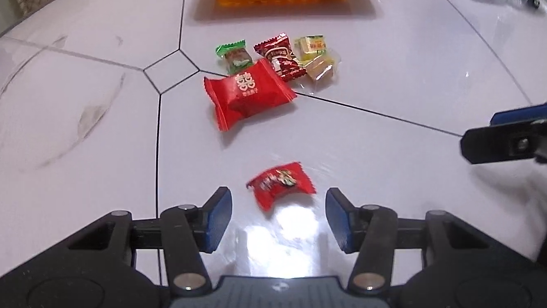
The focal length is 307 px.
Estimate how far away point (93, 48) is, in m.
0.318
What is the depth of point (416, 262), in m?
0.176
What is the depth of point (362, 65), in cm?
28.6
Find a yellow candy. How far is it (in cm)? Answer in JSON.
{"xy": [311, 53], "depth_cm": 28.0}
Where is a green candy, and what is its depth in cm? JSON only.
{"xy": [235, 56], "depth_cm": 27.2}
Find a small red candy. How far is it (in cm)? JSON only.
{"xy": [282, 190], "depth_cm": 19.5}
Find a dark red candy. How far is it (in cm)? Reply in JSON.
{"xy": [280, 56], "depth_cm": 26.7}
